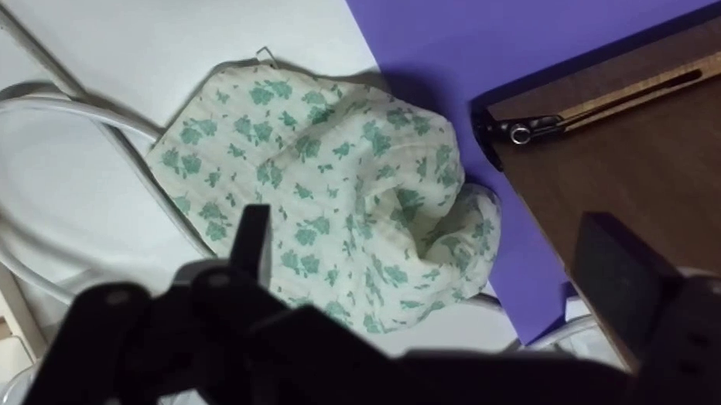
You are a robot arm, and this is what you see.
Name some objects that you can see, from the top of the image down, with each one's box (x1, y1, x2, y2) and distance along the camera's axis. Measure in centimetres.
1. green floral cloth: [148, 65, 501, 332], 31.9 cm
2. white cable: [526, 315, 598, 350], 43.4 cm

